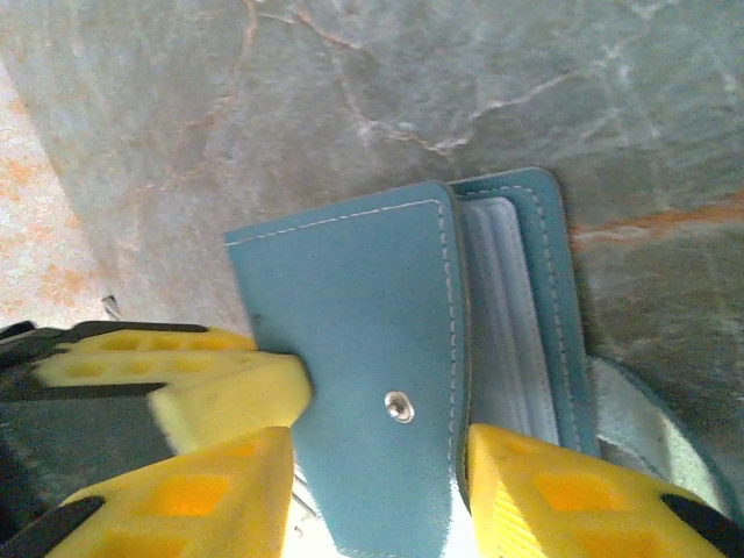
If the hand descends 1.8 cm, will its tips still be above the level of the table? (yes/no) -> yes
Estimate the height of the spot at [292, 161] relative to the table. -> It's 0.0 cm up.
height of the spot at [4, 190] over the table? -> It's 4.1 cm up.
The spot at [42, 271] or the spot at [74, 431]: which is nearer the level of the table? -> It's the spot at [42, 271].
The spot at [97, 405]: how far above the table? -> Its height is 8.0 cm.
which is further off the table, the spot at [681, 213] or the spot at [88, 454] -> The spot at [88, 454] is higher.
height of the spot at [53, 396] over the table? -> Its height is 8.5 cm.
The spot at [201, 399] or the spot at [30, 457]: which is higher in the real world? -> The spot at [30, 457] is higher.
